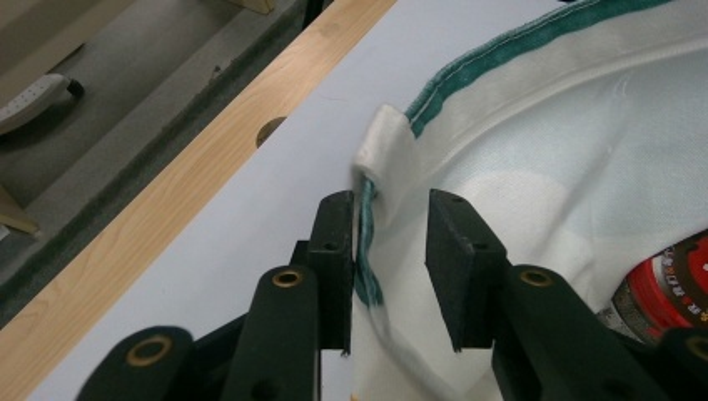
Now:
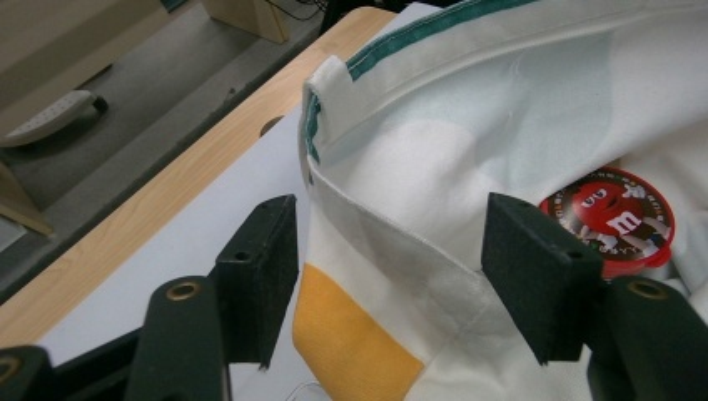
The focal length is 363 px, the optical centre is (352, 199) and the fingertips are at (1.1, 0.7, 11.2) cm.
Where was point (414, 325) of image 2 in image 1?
out of view
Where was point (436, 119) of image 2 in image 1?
[516, 170]
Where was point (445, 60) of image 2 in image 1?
[532, 88]
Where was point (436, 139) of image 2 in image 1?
[518, 199]
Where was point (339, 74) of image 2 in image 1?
[399, 136]
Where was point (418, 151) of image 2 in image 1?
[497, 217]
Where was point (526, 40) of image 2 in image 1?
[649, 53]
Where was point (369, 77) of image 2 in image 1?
[434, 126]
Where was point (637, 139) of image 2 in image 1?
out of view
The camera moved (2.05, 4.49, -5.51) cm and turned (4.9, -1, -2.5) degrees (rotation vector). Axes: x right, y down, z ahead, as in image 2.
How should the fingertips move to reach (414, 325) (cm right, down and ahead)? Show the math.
Match in image 1: out of view, so can't triangulate
Depth by eye ≈ 15.7 cm
Right of the camera = (x - centre x) · depth / focal length = (414 - 352) · 15.7 / 363 = 2.7 cm
Down from the camera = (y - centre y) · depth / focal length = (325 - 199) · 15.7 / 363 = 5.4 cm
Offset = (right, down, depth) - fingertips = (2.7, 5.4, 15.7) - (1.1, 0.7, 11.2) = (1.6, 4.7, 4.5) cm
Is that point where the fingertips would close? no
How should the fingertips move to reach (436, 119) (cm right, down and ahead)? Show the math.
Match in image 1: (516, 170)
Lens distortion: small
With the camera's turn undone = (516, 170) rotated by (-4.9, 1, 2.5) degrees = (524, 208)
Disparity in y = 208 - 119 = 89 px
Pixels from centre = 208 - 199 = 9 px
Depth = (focal length · move down - pixels from centre · move ahead) / disparity = (363 · 4.49 - 9 · (-5.51)) / 89 = (1629.87 - (-49.59)) / 89 = 1679.46 / 89 = 18.9 cm
Right of the camera = (x - centre x) · depth / focal length = (436 - 352) · 18.9 / 363 = 4.4 cm
Down from the camera = (y - centre y) · depth / focal length = (119 - 199) · 18.9 / 363 = -4.2 cm
Offset = (right, down, depth) - fingertips = (4.4, -4.2, 18.9) - (1.1, 0.7, 11.2) = (3.3, -4.9, 7.7) cm
Is that point where the fingertips would close? no
